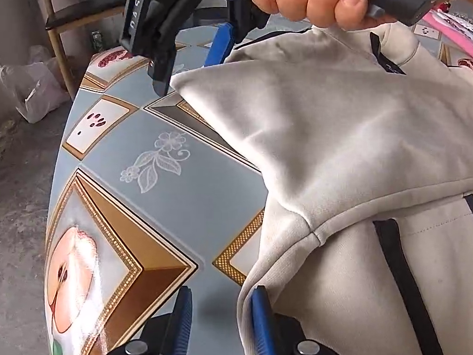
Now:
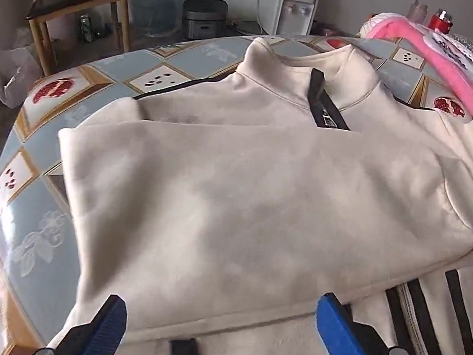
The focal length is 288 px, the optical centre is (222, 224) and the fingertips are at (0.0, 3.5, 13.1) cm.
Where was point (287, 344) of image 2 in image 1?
[451, 224]
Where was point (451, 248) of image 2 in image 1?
out of view
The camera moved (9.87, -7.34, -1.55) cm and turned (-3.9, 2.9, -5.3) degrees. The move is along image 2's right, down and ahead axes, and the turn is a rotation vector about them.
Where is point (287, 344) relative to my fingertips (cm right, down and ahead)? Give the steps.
Same point in image 1: (451, 224)
Lens distortion: too large to triangulate
Depth by eye ≈ 16.7 cm
Right of the camera ≈ 4.1 cm
Down from the camera ≈ 7.6 cm
From the fingertips = (right, down, depth) − fingertips = (4.1, 7.6, 16.7) − (0.0, 3.5, 13.1) = (4.1, 4.1, 3.6) cm
Is that point where the fingertips would close? no
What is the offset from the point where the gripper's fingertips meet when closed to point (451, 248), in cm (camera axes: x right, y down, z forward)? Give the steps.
Same point in image 1: out of view, so can't triangulate
Depth by eye ≈ 20.1 cm
Right of the camera ≈ 20.9 cm
Down from the camera ≈ 2.2 cm
From the fingertips = (right, down, depth) − fingertips = (20.9, 2.2, 20.1) − (0.0, 3.5, 13.1) = (20.9, -1.3, 7.0) cm
Is that point where the fingertips would close? no
